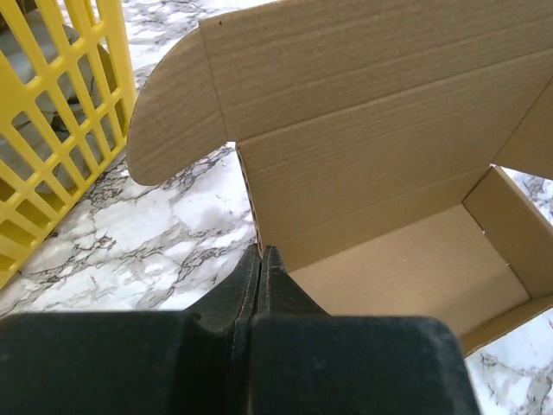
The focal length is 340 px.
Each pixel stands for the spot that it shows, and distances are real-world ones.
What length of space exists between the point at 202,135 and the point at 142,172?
0.025 m

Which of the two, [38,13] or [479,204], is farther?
[479,204]

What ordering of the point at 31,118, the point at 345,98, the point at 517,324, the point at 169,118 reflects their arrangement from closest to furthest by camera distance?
the point at 169,118 → the point at 345,98 → the point at 31,118 → the point at 517,324

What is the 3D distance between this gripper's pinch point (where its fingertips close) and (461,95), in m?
0.120

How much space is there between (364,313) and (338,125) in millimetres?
151

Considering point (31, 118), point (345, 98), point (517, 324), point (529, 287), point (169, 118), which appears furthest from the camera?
point (529, 287)

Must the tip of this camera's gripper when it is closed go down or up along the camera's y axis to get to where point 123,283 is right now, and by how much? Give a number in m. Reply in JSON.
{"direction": "down", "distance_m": 0.033}

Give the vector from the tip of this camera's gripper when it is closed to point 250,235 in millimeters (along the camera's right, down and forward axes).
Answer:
(-16, 0, 118)

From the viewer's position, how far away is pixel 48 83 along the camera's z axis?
16.4 centimetres

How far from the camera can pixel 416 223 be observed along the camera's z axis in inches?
10.68

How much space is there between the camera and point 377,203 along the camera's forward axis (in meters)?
0.219

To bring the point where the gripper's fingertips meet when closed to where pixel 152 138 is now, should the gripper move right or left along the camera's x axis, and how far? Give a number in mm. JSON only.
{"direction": "left", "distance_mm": 35}

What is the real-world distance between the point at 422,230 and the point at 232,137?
19.7 cm

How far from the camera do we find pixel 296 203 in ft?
0.602

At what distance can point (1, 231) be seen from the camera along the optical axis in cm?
19.8

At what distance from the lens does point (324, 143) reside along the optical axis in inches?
6.02

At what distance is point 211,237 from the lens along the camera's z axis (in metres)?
0.262

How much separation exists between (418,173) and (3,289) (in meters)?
0.286

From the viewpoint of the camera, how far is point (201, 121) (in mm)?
117

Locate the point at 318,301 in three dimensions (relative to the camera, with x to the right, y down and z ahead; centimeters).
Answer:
(2.9, 6.5, 24.4)

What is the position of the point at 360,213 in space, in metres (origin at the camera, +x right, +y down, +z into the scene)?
(0.054, 0.001, 0.221)

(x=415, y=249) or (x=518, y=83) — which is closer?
(x=518, y=83)

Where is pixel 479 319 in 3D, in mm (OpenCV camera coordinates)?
(146, 78, 243)

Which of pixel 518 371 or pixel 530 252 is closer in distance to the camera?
pixel 530 252

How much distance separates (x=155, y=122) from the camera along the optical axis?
0.108 meters

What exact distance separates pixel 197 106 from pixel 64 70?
0.350 feet

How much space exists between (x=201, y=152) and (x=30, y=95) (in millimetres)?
99
